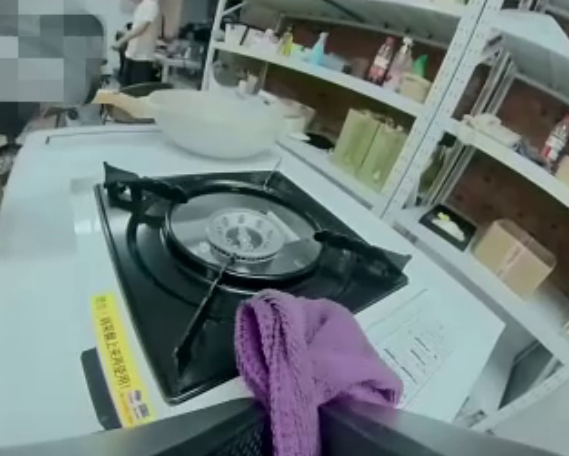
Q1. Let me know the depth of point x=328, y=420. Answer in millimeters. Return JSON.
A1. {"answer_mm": 80}

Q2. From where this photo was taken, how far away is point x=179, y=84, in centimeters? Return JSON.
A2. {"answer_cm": 329.4}

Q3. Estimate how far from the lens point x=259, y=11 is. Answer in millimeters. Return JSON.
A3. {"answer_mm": 2212}

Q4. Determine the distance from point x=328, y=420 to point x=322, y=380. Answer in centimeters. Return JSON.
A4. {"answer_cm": 1.4}

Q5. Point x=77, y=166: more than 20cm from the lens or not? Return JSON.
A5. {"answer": true}

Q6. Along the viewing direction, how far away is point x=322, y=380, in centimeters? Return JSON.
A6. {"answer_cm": 8.9}

